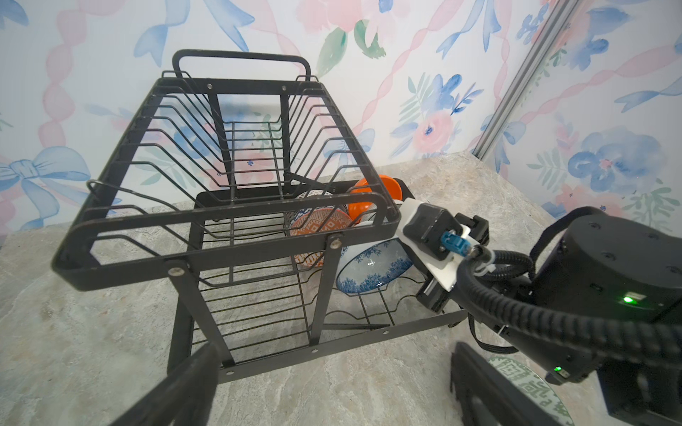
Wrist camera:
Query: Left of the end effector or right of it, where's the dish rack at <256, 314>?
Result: Left, that's it.
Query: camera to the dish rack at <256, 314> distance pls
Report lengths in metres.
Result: The depth is 0.364 metres.
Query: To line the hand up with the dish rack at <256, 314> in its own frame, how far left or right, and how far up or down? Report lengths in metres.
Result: You'd move 0.116 metres to the left and 0.198 metres down.
